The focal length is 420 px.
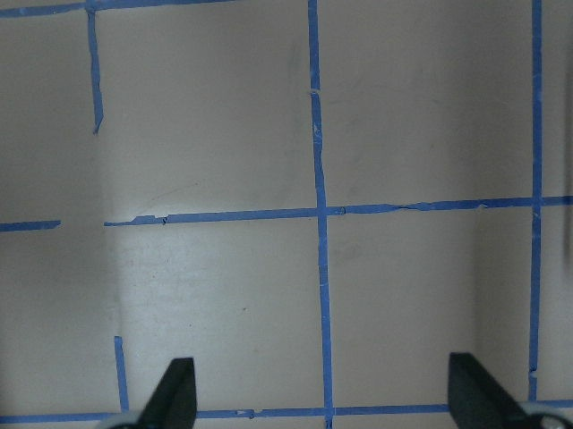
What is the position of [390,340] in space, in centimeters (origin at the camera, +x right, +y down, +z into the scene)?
(11.8, 14.5, 48.2)

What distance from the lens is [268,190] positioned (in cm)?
46.9

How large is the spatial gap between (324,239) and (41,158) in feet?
1.102

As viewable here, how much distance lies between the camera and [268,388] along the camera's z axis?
0.494m

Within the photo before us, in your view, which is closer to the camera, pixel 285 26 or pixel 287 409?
pixel 285 26

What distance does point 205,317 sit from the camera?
1.600ft

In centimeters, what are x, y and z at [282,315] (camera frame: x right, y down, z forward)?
(-0.7, 11.7, 48.4)

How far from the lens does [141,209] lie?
1.565ft

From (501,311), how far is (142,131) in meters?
0.454

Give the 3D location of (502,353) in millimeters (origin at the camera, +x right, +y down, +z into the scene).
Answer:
(247, 160, 478)

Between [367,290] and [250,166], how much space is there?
0.636 feet

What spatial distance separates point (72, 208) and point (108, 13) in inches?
8.72

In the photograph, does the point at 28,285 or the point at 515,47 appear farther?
the point at 28,285

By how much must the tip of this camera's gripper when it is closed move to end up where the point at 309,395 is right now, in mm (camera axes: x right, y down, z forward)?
(13, 157, 333)

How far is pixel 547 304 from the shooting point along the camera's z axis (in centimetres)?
47.0

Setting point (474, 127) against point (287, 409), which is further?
point (287, 409)

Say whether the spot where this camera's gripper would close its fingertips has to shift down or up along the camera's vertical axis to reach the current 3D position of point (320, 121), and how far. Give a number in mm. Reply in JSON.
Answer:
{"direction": "up", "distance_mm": 161}

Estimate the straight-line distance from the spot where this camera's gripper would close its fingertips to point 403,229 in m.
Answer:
0.332

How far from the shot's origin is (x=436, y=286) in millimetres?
473

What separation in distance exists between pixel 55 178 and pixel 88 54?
14.4cm

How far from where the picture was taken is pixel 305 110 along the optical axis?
18.02 inches

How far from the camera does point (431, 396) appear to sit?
0.487 meters

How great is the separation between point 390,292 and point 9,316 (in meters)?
0.453

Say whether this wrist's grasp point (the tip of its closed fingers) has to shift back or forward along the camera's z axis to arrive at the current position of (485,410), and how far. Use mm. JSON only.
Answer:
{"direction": "back", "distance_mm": 43}

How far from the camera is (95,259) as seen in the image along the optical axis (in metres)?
0.485
